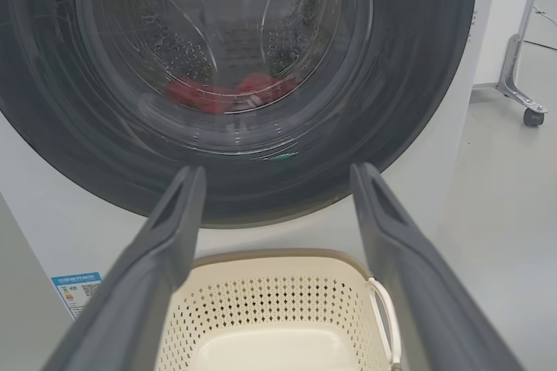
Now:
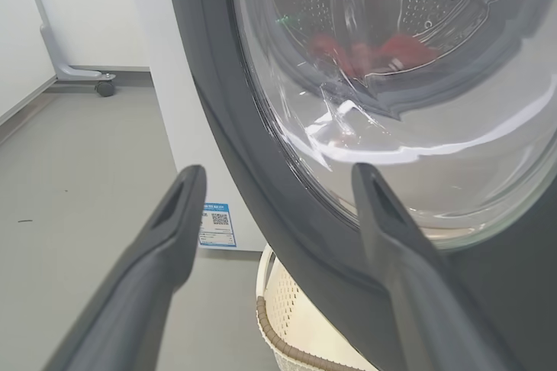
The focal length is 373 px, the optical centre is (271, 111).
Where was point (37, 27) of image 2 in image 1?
out of view
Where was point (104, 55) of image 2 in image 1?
out of view
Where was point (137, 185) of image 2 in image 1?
[0, 263]
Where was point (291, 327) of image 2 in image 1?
out of view
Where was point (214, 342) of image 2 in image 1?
out of view
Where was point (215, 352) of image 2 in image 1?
out of view
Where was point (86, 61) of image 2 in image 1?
out of view
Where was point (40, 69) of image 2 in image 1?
out of view
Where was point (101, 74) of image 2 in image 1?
out of view
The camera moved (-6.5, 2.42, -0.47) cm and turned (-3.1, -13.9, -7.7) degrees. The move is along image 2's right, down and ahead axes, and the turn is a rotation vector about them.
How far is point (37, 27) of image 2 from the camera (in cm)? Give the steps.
Same point in image 1: out of view, so can't triangulate
Estimated depth ≈ 105.1 cm
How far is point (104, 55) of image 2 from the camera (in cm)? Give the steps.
Same point in image 1: out of view, so can't triangulate
Estimated depth ≈ 110.1 cm
